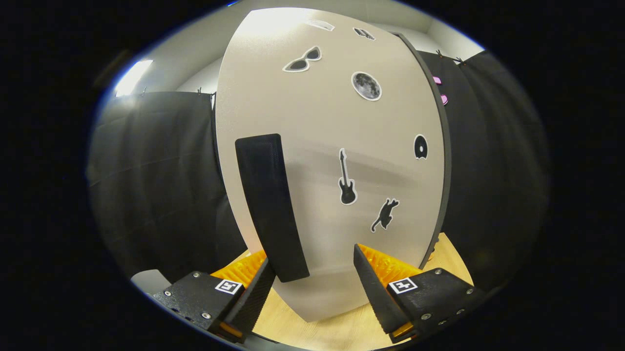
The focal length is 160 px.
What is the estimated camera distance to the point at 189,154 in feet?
2.369

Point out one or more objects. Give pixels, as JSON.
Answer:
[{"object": "wooden floor", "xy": [318, 331]}, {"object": "closed cabinet door", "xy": [322, 146]}, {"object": "handle", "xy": [271, 204]}, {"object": "desk", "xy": [337, 331]}]

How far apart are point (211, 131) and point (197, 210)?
1.918 ft

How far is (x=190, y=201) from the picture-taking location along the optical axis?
717mm

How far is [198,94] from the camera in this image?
713 mm

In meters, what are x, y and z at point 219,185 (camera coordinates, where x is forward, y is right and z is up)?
(0.892, -0.625, -0.023)

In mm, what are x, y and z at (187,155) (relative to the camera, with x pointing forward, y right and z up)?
(712, -770, 179)

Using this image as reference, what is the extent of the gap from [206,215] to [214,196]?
0.482 ft

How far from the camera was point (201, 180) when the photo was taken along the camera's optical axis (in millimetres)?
790

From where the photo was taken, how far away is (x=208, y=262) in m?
0.719

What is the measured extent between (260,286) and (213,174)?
99.7 cm

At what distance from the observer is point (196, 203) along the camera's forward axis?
747 mm

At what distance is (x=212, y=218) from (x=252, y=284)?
975mm

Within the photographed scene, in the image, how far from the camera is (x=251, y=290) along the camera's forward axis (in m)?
0.072

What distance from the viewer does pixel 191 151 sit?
0.730 m
